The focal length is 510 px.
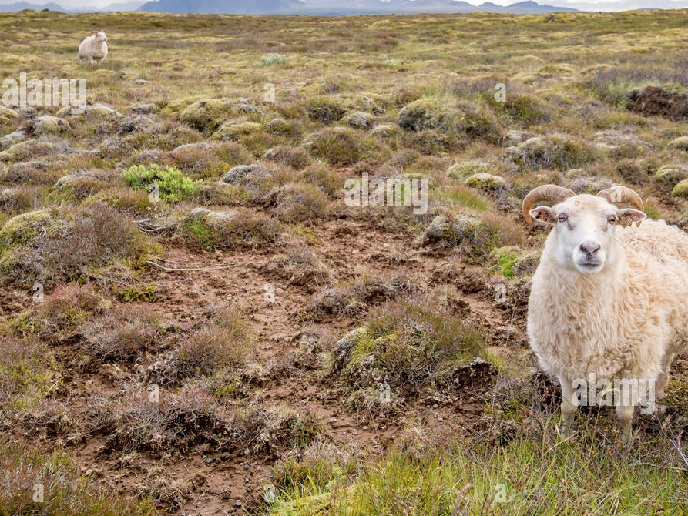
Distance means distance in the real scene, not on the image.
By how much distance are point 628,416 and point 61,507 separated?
4.11 meters

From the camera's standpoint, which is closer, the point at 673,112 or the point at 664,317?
the point at 664,317

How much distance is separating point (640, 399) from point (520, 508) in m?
2.17

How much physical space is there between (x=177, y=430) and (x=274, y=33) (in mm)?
53060

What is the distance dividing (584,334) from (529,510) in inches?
76.6

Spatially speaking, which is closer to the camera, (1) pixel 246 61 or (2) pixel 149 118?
(2) pixel 149 118

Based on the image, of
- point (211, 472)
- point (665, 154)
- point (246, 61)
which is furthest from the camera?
point (246, 61)

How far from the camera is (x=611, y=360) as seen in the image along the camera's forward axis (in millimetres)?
4199

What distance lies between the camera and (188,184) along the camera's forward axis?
9.97 meters

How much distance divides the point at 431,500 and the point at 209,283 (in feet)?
16.9

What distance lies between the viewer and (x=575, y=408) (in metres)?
4.39

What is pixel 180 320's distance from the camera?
248 inches

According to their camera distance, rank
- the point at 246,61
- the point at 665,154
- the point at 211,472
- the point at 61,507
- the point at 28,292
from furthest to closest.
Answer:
1. the point at 246,61
2. the point at 665,154
3. the point at 28,292
4. the point at 211,472
5. the point at 61,507

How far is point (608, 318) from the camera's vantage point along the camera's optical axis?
4192 mm

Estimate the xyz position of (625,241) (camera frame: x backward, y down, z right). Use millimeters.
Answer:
(-5147, -174, 2991)

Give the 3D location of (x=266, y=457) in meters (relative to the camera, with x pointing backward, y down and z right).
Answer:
(-4.37, 1.64, -0.62)

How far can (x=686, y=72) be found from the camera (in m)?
21.0

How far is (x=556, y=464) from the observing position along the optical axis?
3.54 meters

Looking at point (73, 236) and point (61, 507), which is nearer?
point (61, 507)

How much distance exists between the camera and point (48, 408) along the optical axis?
4798 mm

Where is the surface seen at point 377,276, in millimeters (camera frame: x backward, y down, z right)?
(-7089, 257, 476)

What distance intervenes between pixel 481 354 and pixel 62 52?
1400 inches

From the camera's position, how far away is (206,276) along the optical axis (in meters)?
7.54
